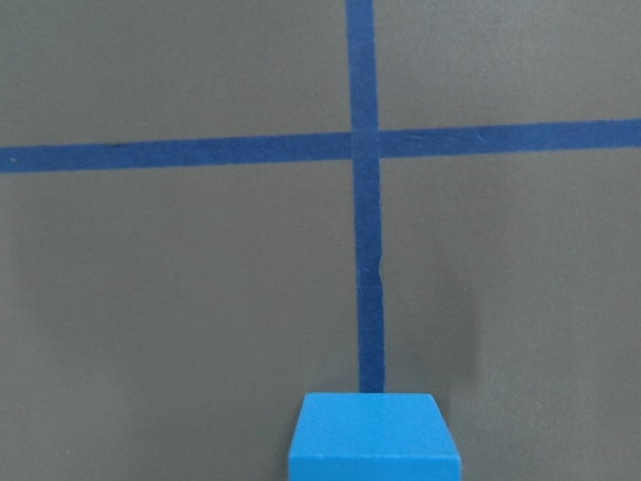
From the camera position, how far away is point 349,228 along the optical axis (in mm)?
177

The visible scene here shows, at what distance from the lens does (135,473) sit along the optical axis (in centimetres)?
18.8

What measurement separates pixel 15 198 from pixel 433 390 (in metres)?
0.18

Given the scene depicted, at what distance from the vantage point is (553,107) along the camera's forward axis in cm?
17.1

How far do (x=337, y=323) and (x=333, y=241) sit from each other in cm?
3.1

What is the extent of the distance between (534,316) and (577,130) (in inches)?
2.72

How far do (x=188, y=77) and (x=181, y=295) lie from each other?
0.273 feet

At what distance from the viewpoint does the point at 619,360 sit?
0.569 feet

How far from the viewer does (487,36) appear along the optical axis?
6.73 inches

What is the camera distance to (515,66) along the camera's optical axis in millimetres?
171

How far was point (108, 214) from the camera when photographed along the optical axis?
0.600 ft

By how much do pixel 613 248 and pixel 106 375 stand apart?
198mm

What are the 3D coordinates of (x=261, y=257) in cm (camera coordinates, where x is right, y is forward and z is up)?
(-2.3, 18.0, -0.7)

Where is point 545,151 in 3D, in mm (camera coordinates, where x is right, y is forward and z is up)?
(82, 172, 32)

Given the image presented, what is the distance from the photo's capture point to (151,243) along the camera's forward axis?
0.18 metres

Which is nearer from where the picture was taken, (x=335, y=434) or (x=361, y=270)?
(x=335, y=434)

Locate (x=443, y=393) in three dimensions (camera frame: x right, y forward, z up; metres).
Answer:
(0.046, 0.178, -0.058)

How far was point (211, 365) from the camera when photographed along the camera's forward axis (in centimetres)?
18.3

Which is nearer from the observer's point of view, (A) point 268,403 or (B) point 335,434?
(B) point 335,434

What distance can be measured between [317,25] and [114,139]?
0.289ft
